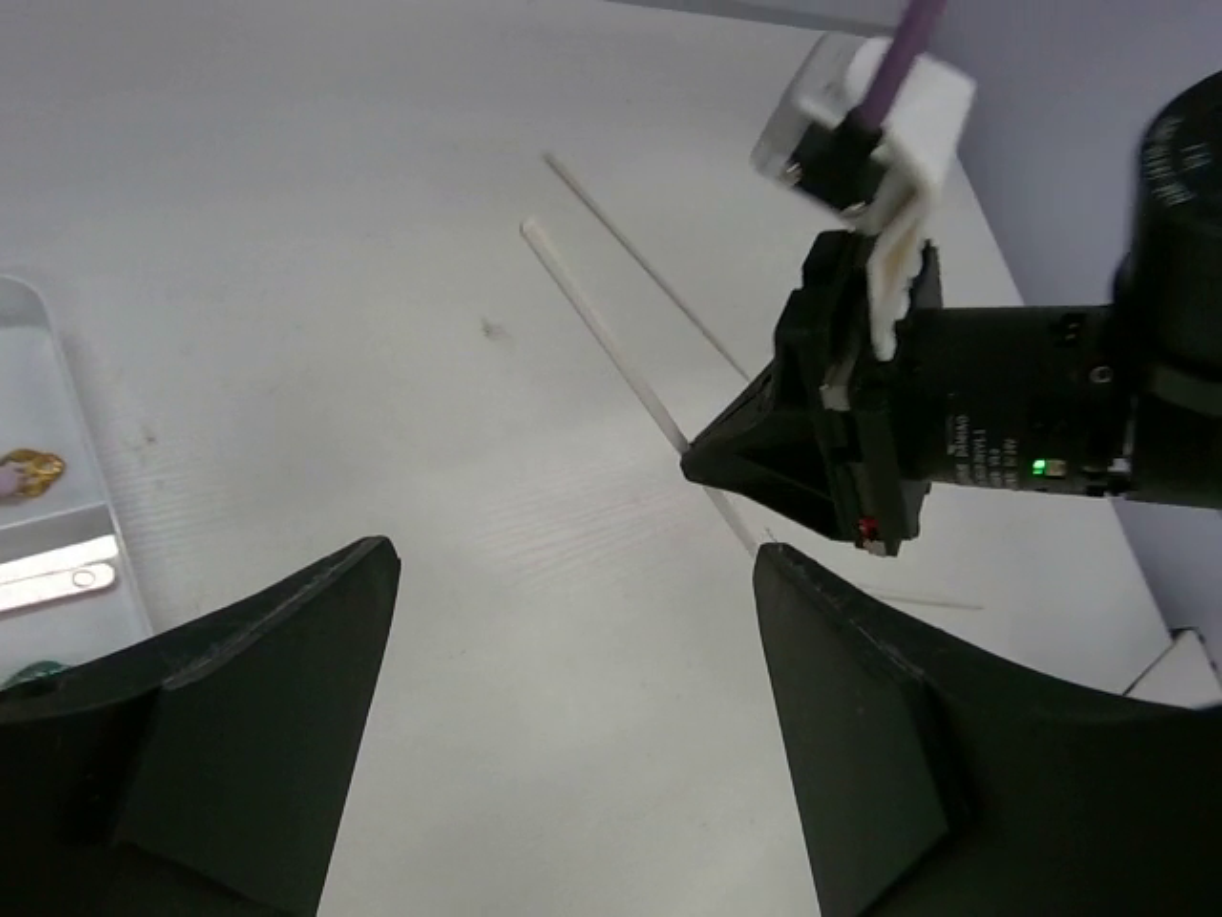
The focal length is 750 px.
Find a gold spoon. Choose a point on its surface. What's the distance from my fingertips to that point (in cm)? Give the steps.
Where the fingertips would meet: at (575, 555), depth ≈ 14.9 cm
Gold spoon: at (29, 469), depth ≈ 31.2 cm
Ahead = object depth - fingertip depth = 31.2 - 14.9 = 16.3 cm
Right of the fingertips ≈ -23.8 cm
Down from the fingertips ≈ -1.8 cm
Straight-line distance = sqrt(ahead^2 + right^2 + down^2) = sqrt(16.3^2 + (-23.8)^2 + (-1.8)^2) = 28.9 cm
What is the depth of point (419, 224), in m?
0.446
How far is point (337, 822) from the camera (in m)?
0.119
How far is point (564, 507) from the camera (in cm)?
44.3
